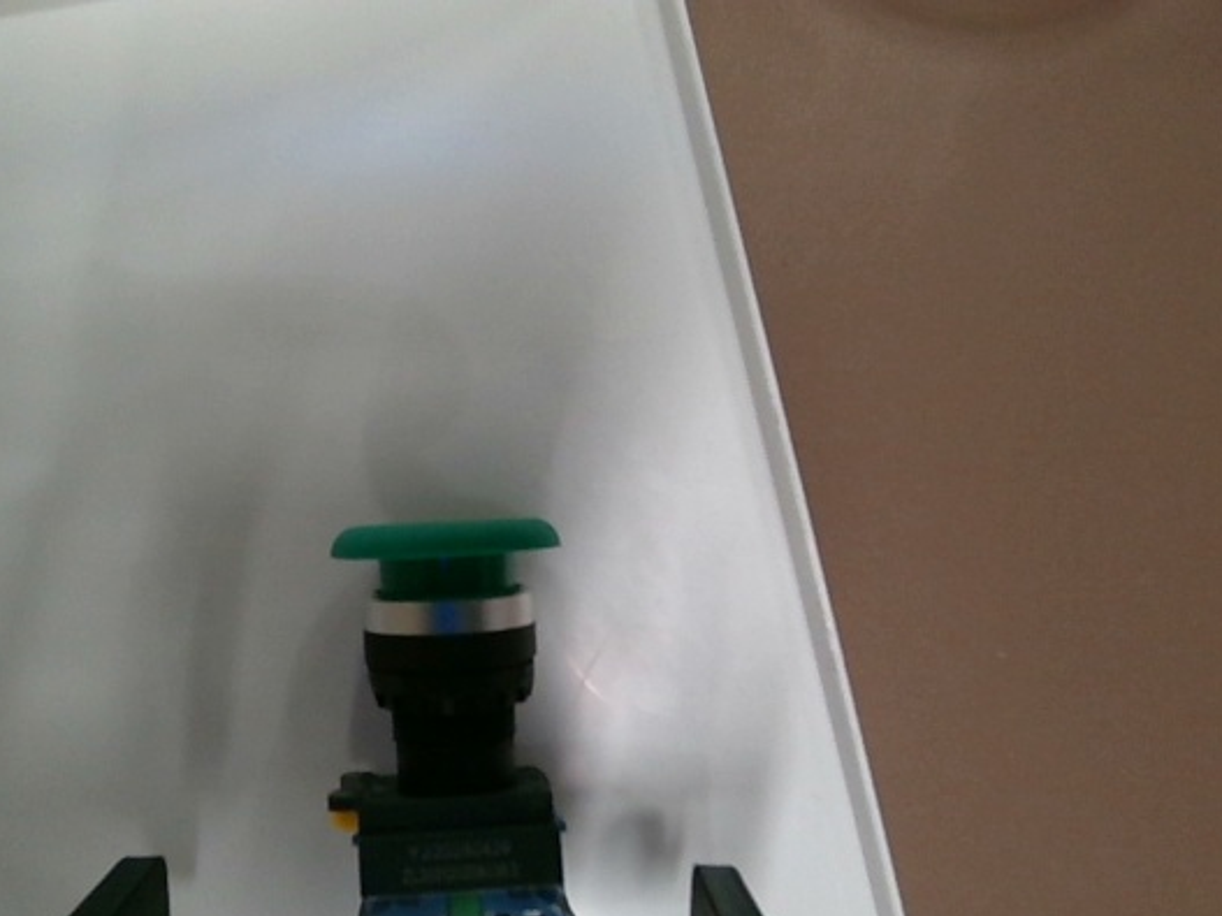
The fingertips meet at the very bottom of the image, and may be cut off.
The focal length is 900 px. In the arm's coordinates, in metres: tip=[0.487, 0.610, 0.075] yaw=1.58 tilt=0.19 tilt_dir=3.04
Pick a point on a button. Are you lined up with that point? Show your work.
Button: at (448, 780)
Spot straight below the gripper: (438, 886)
Offset right in the image ≈ 0.002 m
Offset up in the image ≈ 0.022 m
Image right, in the arm's axes = (cos(yaw), sin(yaw)) = (cos(1.58), sin(1.58)) = (-0.009, 1.000)
Image up, in the arm's axes = (-sin(yaw), cos(yaw)) = (-1.000, -0.009)
Move = offset right × image right + offset up × image up = 0.002 × (-0.009, 1.000) + 0.022 × (-1.000, -0.009) = (-0.022, 0.002) m
New position = tip + move = (0.487, 0.610) + (-0.022, 0.002) = (0.465, 0.612) m
Distance to move = √((-0.022)² + 0.002²) = 0.022 m
Lined up (within 0.02 m)? 0.022 ≥ 0.02, so no
